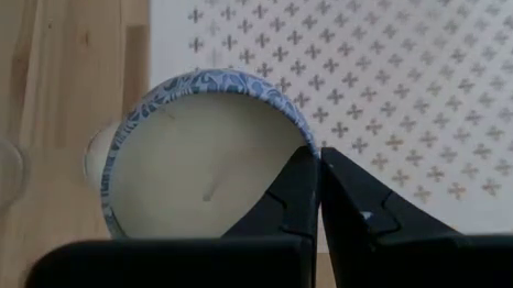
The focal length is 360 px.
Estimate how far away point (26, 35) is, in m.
0.337
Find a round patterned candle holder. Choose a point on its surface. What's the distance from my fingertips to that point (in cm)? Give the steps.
Where the fingertips would meet: pixel (323, 160), depth ≈ 10.9 cm
Round patterned candle holder: pixel (211, 132), depth ≈ 11.5 cm
Forward = object depth - fingertip depth = 11.5 - 10.9 = 0.6 cm
Right of the fingertips ≈ -3.5 cm
Down from the fingertips ≈ -0.8 cm
Total distance = sqrt(forward^2 + right^2 + down^2) = sqrt(0.6^2 + (-3.5)^2 + (-0.8)^2) = 3.6 cm
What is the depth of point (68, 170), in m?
0.303
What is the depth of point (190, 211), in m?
0.118
